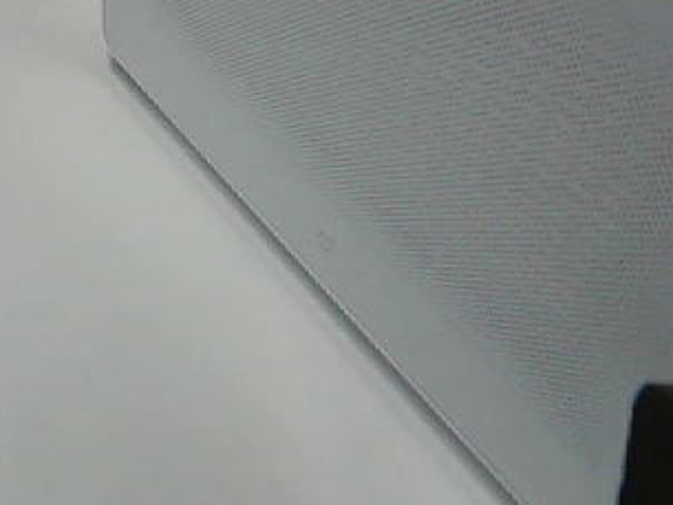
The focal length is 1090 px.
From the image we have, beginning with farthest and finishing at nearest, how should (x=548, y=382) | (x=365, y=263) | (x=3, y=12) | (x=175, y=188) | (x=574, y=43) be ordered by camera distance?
(x=3, y=12) → (x=175, y=188) → (x=365, y=263) → (x=548, y=382) → (x=574, y=43)

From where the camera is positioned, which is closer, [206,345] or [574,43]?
[574,43]

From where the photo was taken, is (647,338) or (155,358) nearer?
(647,338)

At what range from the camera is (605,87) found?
0.285 metres

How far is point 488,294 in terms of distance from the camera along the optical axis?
0.361 m

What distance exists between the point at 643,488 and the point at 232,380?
31.0 centimetres

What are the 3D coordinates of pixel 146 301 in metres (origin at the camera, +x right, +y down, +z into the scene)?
(-0.077, 0.020, 0.441)

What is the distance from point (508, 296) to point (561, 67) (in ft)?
0.284

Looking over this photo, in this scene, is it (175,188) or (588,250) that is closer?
(588,250)

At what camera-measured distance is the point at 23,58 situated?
1.721 feet

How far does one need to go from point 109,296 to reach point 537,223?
0.190 m

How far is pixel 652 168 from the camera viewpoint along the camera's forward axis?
11.24 inches

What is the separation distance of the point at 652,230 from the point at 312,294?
18.6 centimetres

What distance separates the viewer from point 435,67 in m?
0.333

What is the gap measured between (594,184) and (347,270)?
5.76 inches

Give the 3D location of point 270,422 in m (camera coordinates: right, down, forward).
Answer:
(-0.025, 0.064, 0.414)

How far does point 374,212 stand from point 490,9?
108mm

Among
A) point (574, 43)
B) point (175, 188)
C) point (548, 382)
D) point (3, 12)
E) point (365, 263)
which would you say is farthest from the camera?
point (3, 12)

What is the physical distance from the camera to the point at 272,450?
40.7cm

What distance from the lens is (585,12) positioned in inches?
11.03

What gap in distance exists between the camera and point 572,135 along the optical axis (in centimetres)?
30.2

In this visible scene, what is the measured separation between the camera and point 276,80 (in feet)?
1.342

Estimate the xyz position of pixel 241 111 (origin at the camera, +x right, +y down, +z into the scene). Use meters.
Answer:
(-0.038, -0.058, 0.442)
